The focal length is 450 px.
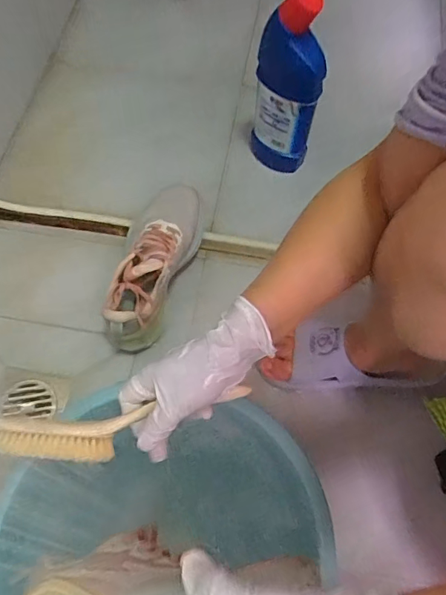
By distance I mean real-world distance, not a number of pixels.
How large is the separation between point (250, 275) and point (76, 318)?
27.3 cm

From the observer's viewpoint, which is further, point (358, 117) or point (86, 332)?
point (358, 117)

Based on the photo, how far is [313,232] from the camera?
405 millimetres

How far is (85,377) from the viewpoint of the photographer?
25.17 inches

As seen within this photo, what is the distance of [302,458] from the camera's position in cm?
49.8

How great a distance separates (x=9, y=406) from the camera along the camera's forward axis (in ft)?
2.009

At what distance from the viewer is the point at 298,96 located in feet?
2.209

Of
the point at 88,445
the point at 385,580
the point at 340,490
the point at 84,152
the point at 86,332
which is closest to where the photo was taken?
the point at 88,445

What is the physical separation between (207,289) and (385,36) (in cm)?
114.6

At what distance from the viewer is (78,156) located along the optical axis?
2.755 feet

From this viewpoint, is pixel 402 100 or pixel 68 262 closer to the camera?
pixel 68 262

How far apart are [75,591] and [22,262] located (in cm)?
51.5

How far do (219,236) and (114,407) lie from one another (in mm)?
325

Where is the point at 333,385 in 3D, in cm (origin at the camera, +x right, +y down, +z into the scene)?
(15.0, 11.9, 61.2)

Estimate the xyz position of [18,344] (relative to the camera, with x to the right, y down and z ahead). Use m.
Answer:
(-0.294, 0.068, 0.656)

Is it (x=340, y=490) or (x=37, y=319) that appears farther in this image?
(x=37, y=319)

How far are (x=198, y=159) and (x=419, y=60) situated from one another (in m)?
1.003

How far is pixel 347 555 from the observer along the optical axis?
53.9 centimetres

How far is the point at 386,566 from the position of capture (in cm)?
52.9

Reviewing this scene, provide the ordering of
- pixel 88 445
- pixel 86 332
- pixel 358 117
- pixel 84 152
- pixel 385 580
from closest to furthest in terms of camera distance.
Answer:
pixel 88 445 → pixel 385 580 → pixel 86 332 → pixel 84 152 → pixel 358 117

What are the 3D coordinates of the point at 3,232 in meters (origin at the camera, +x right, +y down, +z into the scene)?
(-0.353, -0.103, 0.738)

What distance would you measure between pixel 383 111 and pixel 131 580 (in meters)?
1.570

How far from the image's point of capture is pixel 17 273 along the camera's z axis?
0.710 m
